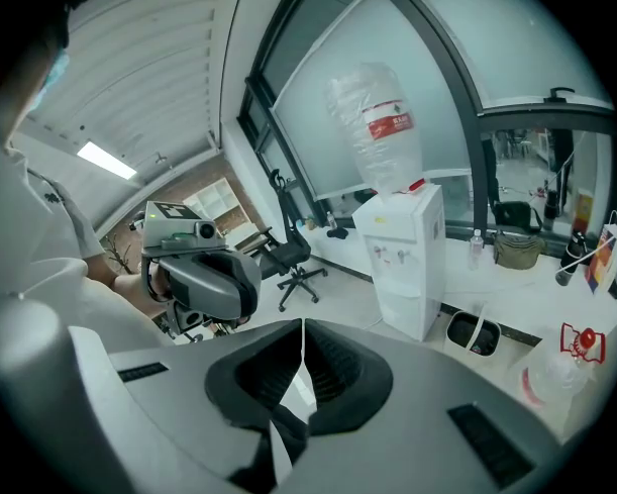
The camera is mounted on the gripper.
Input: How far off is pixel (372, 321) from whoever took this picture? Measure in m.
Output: Roughly 1.02 m.
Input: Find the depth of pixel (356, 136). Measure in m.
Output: Depth: 0.43 m.
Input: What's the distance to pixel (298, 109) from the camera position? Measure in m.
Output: Close to 1.25 m.
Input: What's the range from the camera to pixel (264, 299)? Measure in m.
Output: It's about 1.88 m away.
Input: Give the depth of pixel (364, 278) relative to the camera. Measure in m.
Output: 1.43 m.
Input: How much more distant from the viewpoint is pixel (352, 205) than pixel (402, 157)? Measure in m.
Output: It's 1.27 m farther away.
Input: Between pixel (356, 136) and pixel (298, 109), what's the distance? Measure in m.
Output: 1.34 m or so.
